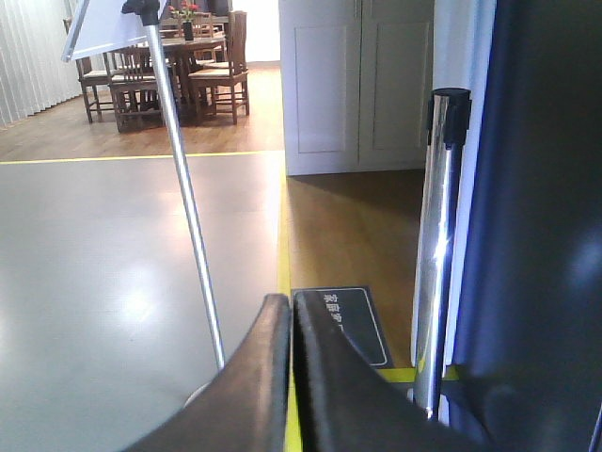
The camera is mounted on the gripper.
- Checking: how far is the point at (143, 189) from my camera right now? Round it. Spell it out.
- Two hundred ninety-two centimetres
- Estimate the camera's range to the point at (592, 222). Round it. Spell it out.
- Seventy centimetres
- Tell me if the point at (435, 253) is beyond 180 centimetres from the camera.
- No
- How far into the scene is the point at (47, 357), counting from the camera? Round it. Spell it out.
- One hundred fifty-four centimetres
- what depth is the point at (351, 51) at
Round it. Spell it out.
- Two hundred seventy centimetres
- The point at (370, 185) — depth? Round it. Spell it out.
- Two hundred seventy-four centimetres
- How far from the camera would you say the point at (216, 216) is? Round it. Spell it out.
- Two hundred fifty-three centimetres
